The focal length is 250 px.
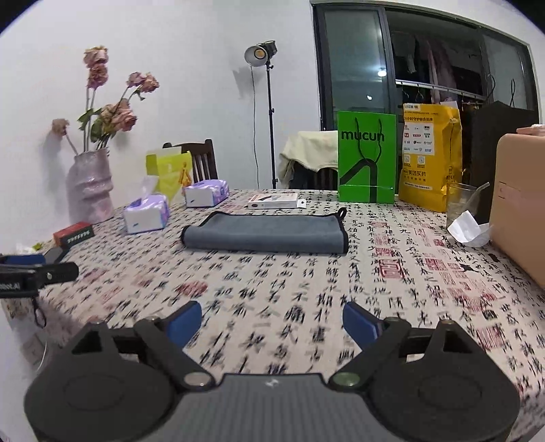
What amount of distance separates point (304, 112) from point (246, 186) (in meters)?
0.803

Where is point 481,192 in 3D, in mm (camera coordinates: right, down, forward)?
(439, -111, 396)

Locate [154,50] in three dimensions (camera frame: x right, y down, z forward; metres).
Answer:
(-0.581, -0.946, 0.849)

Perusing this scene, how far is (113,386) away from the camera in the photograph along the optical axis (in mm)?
44

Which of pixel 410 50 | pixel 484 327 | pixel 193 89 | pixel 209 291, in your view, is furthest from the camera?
pixel 410 50

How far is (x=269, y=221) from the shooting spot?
0.534 m

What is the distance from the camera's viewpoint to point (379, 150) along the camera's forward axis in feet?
2.094

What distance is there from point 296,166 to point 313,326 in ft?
4.660

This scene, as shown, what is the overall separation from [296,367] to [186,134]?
134.8 cm

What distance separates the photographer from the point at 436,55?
2064 mm

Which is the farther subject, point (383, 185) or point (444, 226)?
point (383, 185)

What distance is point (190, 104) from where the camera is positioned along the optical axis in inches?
48.12

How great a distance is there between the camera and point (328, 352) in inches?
8.41

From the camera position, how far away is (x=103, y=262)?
1.347 ft

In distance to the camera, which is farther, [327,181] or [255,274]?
[327,181]

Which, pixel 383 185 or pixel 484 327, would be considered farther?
pixel 383 185

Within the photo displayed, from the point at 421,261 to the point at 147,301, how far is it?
40.5 centimetres

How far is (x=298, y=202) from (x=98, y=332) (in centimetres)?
67.7

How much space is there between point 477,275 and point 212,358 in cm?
38.1

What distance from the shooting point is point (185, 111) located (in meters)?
1.186

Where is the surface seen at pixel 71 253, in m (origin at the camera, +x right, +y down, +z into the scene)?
(-0.483, 0.021, 0.458)

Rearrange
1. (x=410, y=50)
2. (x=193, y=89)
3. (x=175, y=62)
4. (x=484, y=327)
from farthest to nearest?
(x=410, y=50) → (x=193, y=89) → (x=175, y=62) → (x=484, y=327)

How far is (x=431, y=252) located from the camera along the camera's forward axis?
380 mm
